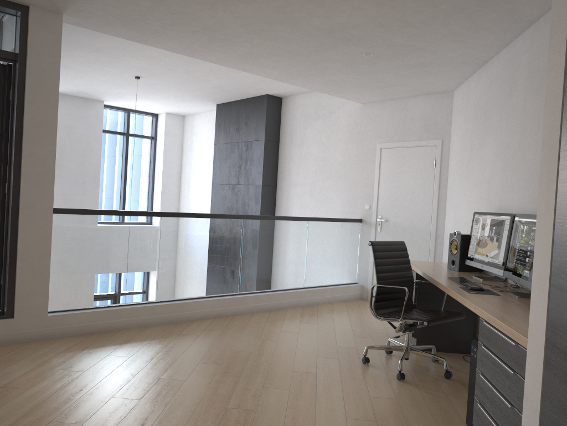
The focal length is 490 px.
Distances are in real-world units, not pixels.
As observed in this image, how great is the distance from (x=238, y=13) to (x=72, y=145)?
6457 millimetres

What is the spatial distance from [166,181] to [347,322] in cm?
628

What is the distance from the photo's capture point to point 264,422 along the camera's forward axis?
9.24 feet

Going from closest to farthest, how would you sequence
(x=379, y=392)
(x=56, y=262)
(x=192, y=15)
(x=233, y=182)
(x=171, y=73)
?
(x=379, y=392) < (x=192, y=15) < (x=56, y=262) < (x=171, y=73) < (x=233, y=182)

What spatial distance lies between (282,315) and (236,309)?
1.72 ft

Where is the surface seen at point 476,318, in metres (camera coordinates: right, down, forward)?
(1.77, 0.97, 4.52)

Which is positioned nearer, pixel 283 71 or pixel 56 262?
pixel 56 262

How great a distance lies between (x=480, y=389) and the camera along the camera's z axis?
260cm

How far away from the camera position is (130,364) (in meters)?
3.64

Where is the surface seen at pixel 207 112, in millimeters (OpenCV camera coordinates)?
(-1540, -2021, 9930)

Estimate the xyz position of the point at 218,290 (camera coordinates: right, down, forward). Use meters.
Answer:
(-0.71, 0.84, 5.33)

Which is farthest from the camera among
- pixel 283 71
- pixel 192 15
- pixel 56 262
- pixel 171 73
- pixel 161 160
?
pixel 161 160

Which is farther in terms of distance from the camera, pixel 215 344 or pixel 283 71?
pixel 283 71

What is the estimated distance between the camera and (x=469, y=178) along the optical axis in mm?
4982

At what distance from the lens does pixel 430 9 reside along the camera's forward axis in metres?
3.50

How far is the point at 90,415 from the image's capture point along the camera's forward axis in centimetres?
277

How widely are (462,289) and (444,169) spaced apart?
112 inches

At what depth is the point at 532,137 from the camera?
11.7 ft

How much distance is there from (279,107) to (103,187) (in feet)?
14.0

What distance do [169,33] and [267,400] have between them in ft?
10.4

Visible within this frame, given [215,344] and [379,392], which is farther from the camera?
[215,344]

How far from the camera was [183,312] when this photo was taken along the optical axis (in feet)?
16.3

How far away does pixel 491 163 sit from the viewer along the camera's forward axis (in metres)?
4.38
